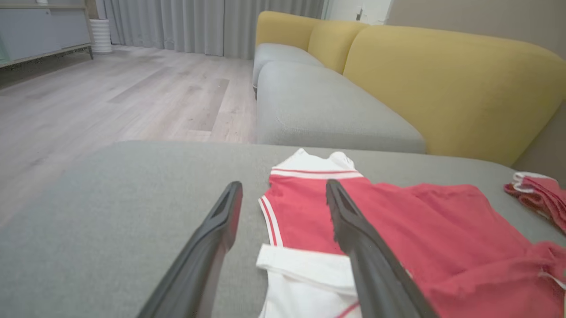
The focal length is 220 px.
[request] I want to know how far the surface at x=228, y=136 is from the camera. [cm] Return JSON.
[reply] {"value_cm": 125.3}
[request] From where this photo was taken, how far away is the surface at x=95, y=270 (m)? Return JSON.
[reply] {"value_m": 0.207}
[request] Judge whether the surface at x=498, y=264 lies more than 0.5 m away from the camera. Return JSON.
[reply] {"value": false}
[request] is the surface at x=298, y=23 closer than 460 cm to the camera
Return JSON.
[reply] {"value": true}
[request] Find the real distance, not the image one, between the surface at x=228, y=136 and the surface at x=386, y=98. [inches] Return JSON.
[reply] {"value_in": 34.0}
